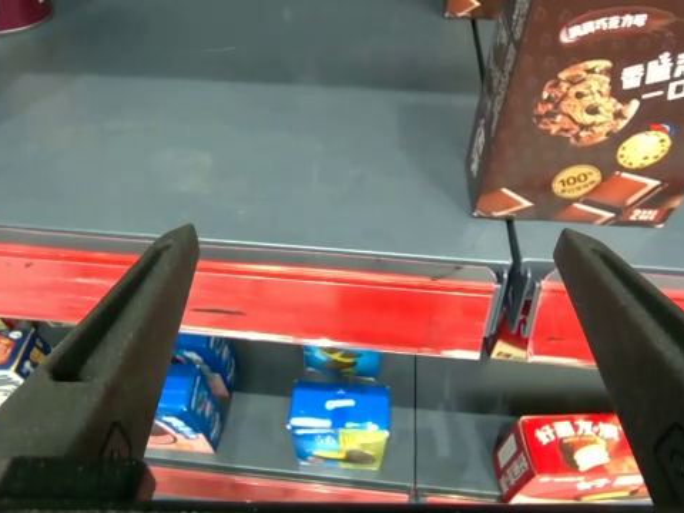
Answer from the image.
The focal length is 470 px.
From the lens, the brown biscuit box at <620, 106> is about seventeen centimetres away.
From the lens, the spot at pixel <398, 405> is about sixty centimetres away.
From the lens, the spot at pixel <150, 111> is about twenty-nine centimetres away.
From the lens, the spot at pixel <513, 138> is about nineteen centimetres away.
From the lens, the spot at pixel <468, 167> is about twenty-four centimetres away.
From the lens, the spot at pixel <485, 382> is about sixty-one centimetres away.
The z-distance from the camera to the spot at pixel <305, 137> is twenty-seven centimetres.
